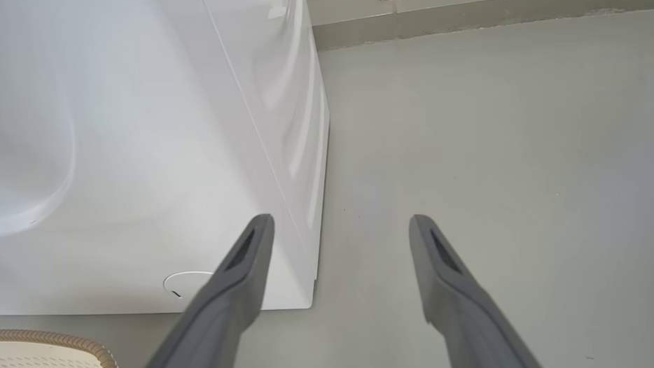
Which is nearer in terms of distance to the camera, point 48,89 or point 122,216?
point 48,89

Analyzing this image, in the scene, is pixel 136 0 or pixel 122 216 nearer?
pixel 136 0

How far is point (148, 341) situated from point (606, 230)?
0.591 meters

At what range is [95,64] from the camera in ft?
0.581

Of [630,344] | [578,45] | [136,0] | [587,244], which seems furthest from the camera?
[578,45]

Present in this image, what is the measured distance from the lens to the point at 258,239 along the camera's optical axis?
8.7 cm

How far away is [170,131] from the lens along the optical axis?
0.689ft

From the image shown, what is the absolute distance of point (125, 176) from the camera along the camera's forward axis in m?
0.243

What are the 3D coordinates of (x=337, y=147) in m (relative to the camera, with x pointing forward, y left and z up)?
(0.617, -0.018, 0.065)

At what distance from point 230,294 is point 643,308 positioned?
47.0 centimetres

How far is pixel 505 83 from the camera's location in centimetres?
65.2

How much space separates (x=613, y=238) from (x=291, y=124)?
416mm

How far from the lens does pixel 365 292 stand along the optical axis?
16.87 inches

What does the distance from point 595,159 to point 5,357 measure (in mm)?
771

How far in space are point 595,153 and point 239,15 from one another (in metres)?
0.540

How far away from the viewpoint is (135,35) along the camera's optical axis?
0.164 metres

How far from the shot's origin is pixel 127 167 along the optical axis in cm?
23.6

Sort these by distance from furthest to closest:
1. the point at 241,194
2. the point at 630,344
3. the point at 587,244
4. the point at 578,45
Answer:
the point at 578,45 > the point at 587,244 > the point at 630,344 > the point at 241,194

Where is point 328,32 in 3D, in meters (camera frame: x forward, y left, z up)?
(0.846, -0.004, 0.383)

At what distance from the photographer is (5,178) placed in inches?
11.11

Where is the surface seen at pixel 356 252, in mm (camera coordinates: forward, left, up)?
(469, -40, -93)

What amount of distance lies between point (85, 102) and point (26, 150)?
111 millimetres

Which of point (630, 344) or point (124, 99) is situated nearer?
point (124, 99)
